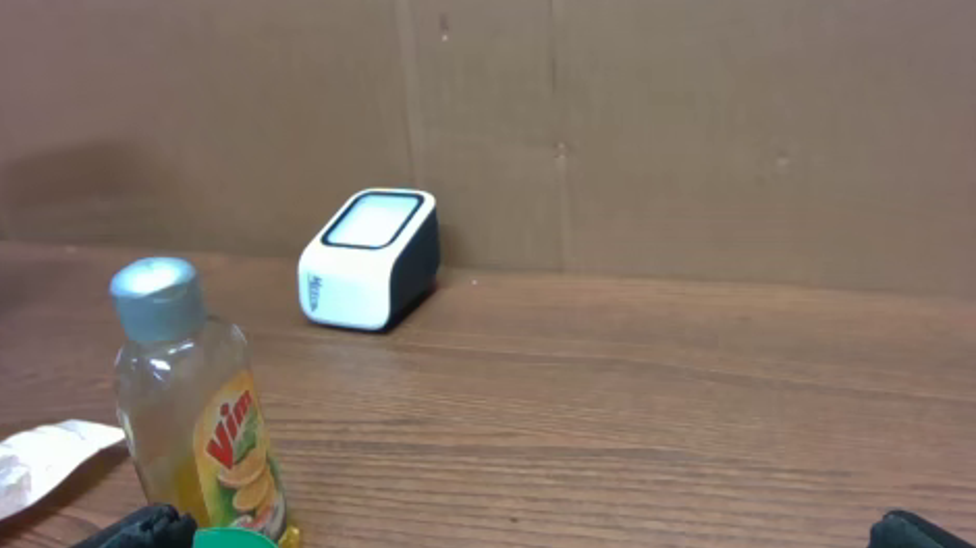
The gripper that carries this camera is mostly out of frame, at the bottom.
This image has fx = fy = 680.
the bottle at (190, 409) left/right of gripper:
left
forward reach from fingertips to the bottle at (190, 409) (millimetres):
157
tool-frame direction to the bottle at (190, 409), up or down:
down
